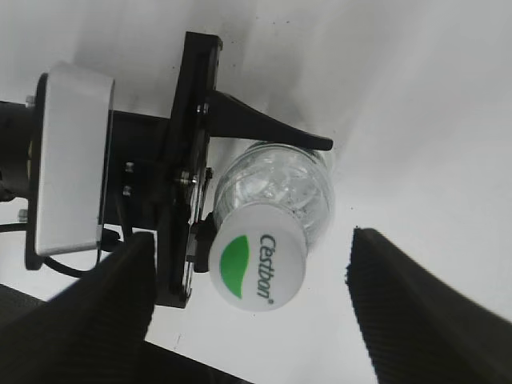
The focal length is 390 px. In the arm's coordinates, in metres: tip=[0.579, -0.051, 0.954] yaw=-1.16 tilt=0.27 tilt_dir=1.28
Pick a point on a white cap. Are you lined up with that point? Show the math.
White cap: at (258, 252)
Where the gripper would land: (258, 248)
Error right in the picture ≈ 0.000 m
Error up in the picture ≈ -0.001 m
Picture right, in the arm's axes = (cos(yaw), sin(yaw)) = (cos(-1.16), sin(-1.16)) = (0.399, -0.917)
Picture up, in the arm's axes = (-sin(yaw), cos(yaw)) = (0.917, 0.399)
Move = error right × picture right + error up × picture up = 0.000 × (0.399, -0.917) + (-0.001) × (0.917, 0.399) = (-0.001, 0.000) m
Target = tip + move = (0.579, -0.051) + (-0.001, 0.000) = (0.578, -0.051) m
Distance to move = √((-0.001)² + 0.000²) = 0.001 m
Lined up (within 0.02 m)? 0.001 < 0.02, so yes
